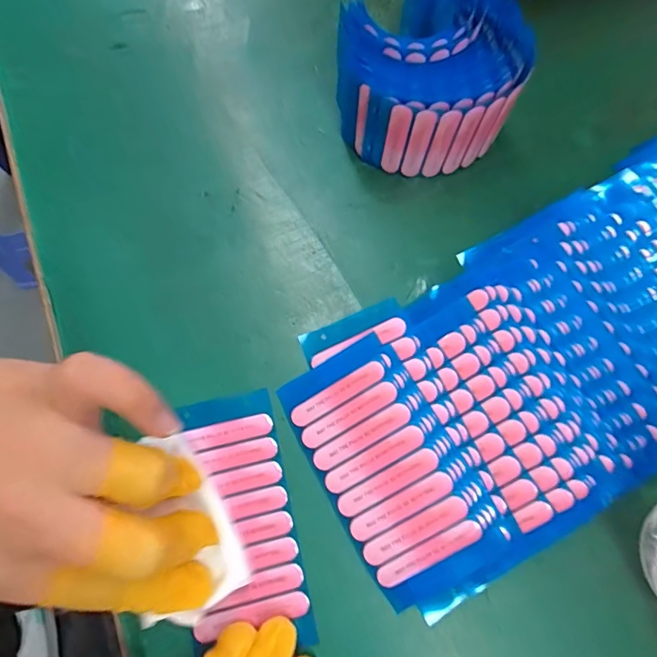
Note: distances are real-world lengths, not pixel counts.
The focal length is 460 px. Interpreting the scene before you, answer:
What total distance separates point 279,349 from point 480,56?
174 millimetres

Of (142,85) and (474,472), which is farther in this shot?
(142,85)

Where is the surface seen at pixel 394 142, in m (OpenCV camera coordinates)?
(0.034, -0.097, 0.242)

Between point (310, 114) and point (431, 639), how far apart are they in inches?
11.27

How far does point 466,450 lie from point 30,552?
171 mm

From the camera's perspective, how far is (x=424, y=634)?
207 mm

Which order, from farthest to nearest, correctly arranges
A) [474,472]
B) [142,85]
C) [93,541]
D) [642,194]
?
[142,85] → [642,194] → [474,472] → [93,541]

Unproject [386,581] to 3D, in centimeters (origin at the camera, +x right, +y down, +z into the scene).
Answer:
(2.6, 11.4, 20.6)

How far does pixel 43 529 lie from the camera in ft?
0.49

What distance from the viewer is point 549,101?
0.963 ft

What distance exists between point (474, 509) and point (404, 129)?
7.22 inches

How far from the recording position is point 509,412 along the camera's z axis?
0.21 meters

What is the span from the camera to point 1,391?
0.550 ft

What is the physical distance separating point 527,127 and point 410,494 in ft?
0.75

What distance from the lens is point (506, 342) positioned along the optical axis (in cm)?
21.1

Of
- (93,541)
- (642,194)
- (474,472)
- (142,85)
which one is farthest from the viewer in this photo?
(142,85)

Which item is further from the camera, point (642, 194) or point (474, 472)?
point (642, 194)

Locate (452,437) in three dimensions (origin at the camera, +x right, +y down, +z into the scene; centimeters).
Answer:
(5.7, 5.0, 21.1)

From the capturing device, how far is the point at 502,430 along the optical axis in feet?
0.68

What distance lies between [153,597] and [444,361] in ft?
0.52

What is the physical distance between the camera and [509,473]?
0.20m

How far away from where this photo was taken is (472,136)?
23.8 cm

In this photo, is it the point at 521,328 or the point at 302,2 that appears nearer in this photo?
the point at 521,328
